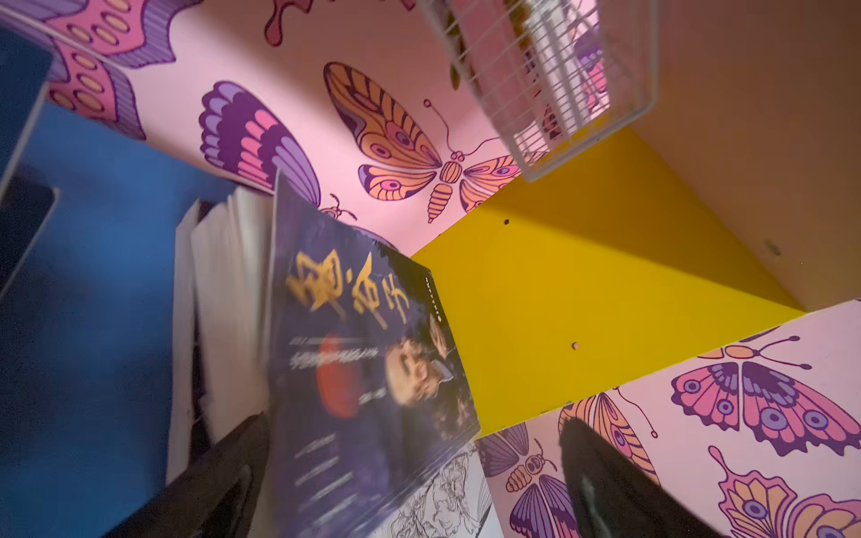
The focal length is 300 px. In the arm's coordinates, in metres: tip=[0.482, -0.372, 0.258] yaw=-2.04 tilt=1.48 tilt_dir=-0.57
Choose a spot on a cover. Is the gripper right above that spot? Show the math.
Cover: pixel (375, 417)
Spot straight below the gripper: (303, 489)
Gap right in the image ≈ 0.034 m
Gap up in the image ≈ 0.042 m
Image right, in the arm's axes = (cos(yaw), sin(yaw)) = (cos(-2.04), sin(-2.04)) = (-0.452, -0.892)
Image up, in the arm's axes = (-sin(yaw), cos(yaw)) = (0.892, -0.452)
Move = gap right × image right + gap up × image up = 0.034 × (-0.452, -0.892) + 0.042 × (0.892, -0.452) = (0.022, -0.049) m
Target = tip + move = (0.482, -0.372) + (0.022, -0.049) = (0.504, -0.421) m
Distance to move = √(0.022² + (-0.049)²) = 0.054 m
Lined up (within 0.02 m)? 0.054 ≥ 0.02, so no
